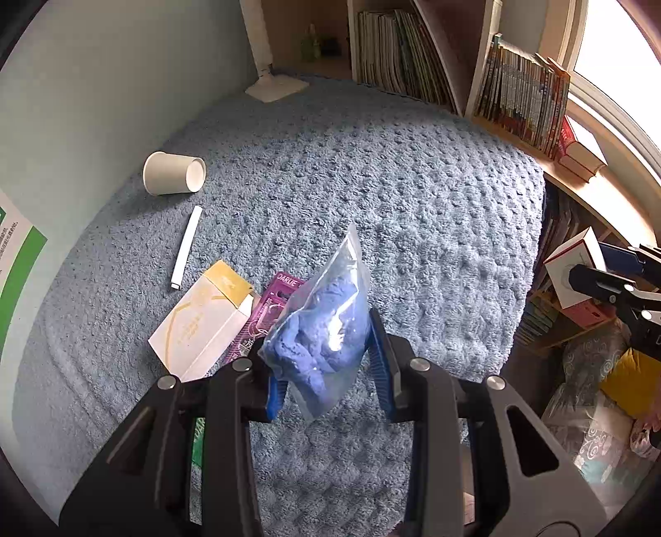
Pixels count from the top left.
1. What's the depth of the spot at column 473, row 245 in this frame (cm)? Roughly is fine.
About 26 cm from the camera.
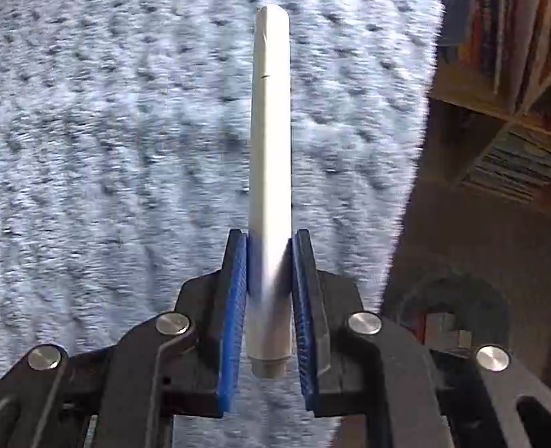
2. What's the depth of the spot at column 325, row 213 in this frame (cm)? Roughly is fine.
About 20 cm from the camera.
